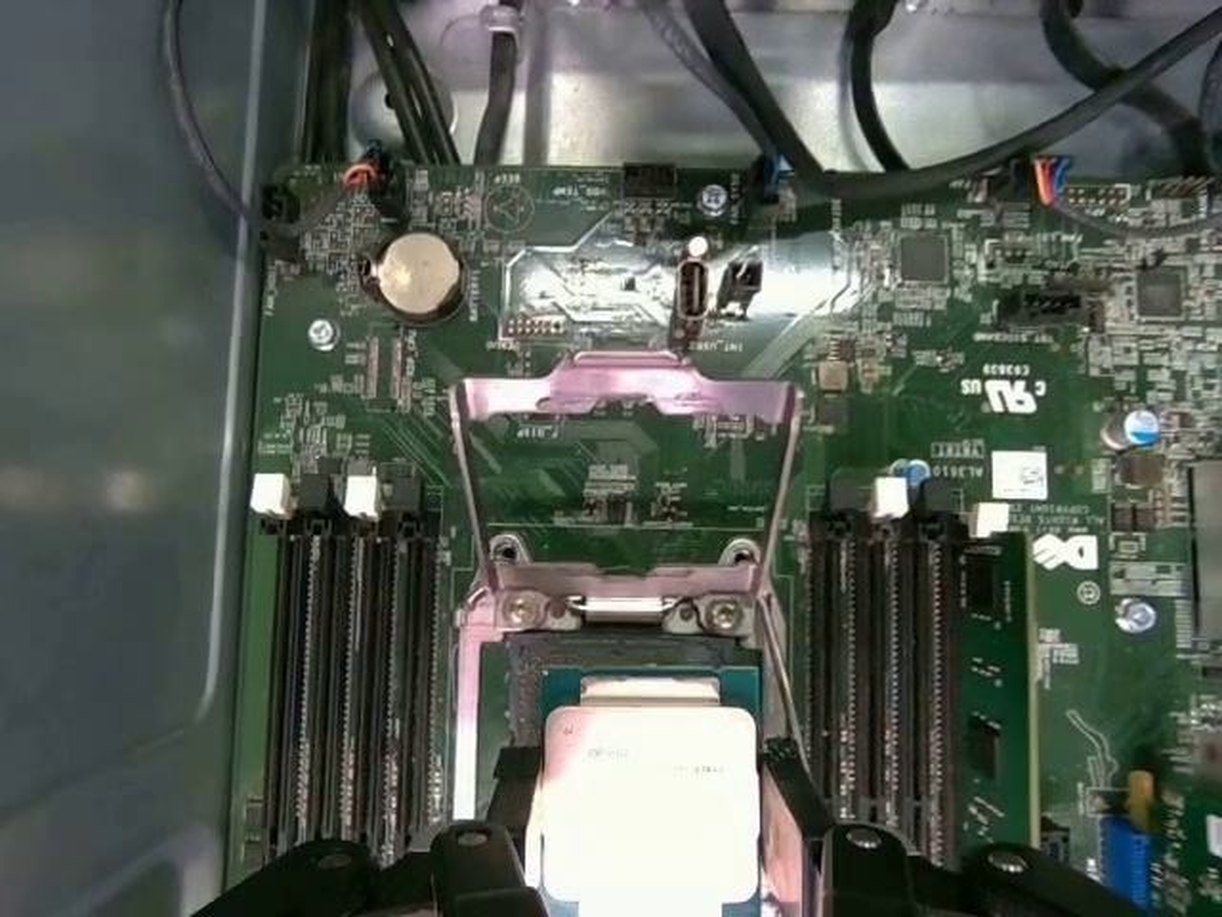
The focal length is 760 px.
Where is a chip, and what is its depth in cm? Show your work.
Pixel: (923, 249)
Endpoints: (900, 257), (948, 257)
Apparent size = 948 − 900 = 48 px
True size ≈ 1.2 cm
Distance from the camera = focal length × true size ÷ apparent size = 760 × 1.2 ÷ 48 = 19.0 cm
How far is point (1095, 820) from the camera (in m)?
0.17
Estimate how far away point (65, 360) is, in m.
0.12
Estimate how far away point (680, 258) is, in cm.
18.3
